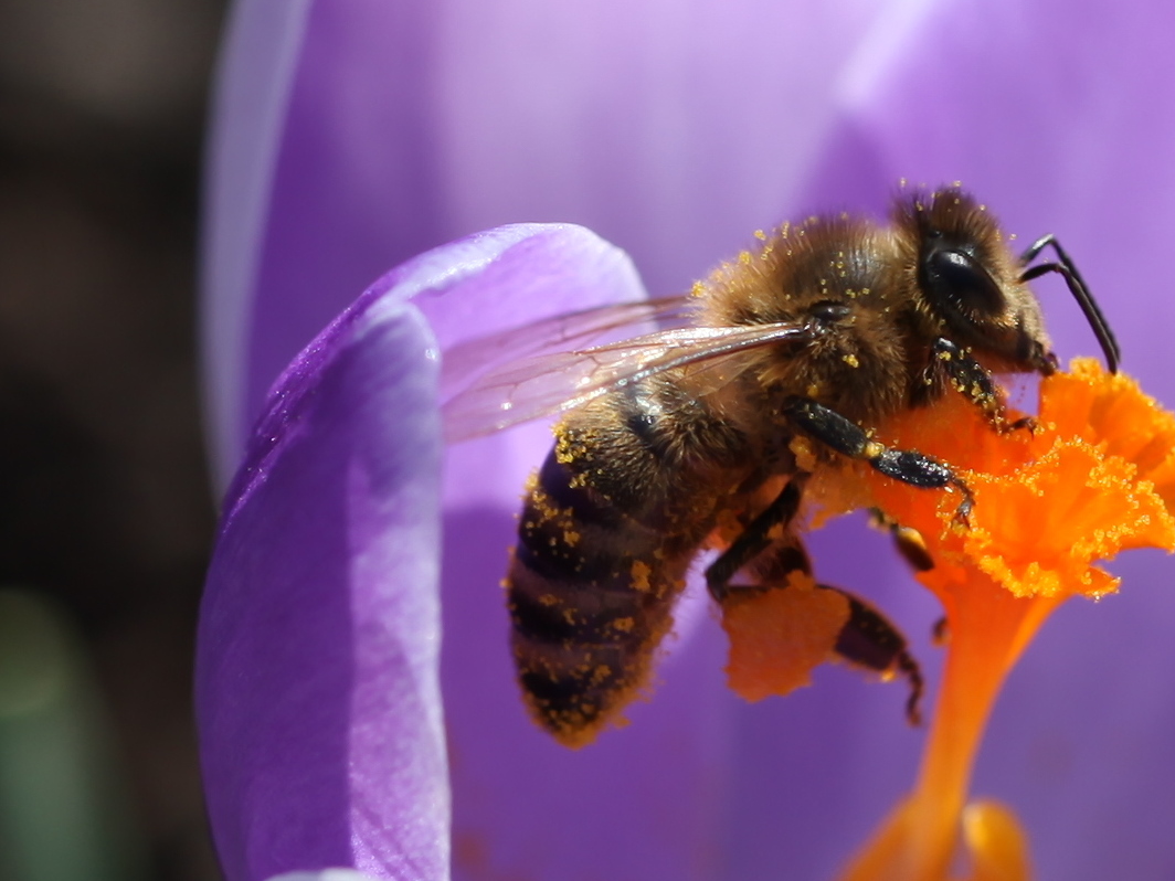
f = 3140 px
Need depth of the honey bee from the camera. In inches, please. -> 2.6 inches.
